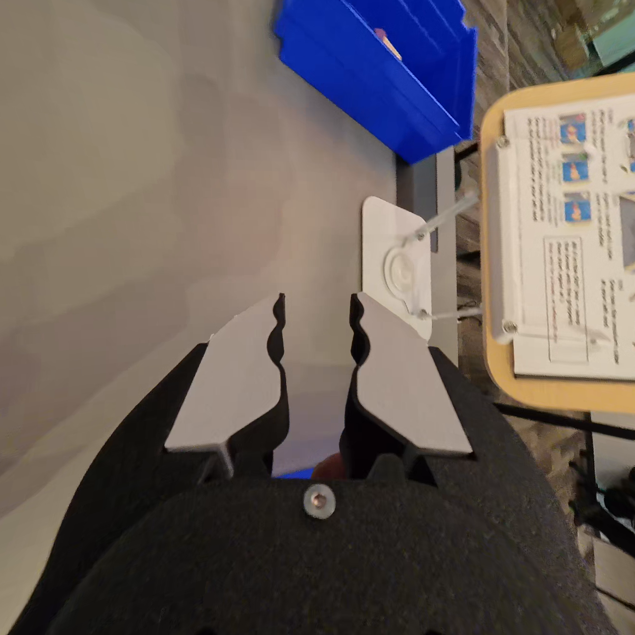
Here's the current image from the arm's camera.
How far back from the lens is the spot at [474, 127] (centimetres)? 217.2
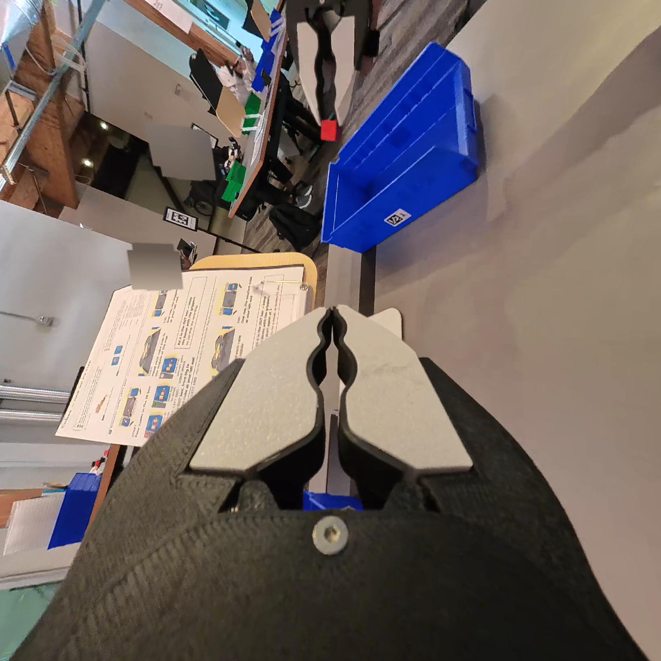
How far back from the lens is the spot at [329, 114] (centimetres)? 344.2
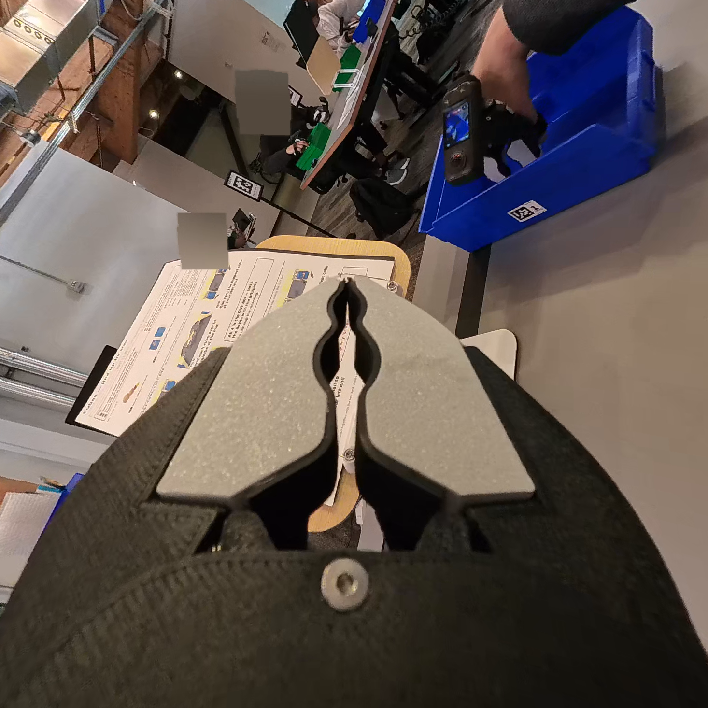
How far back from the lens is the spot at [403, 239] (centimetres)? 257.5
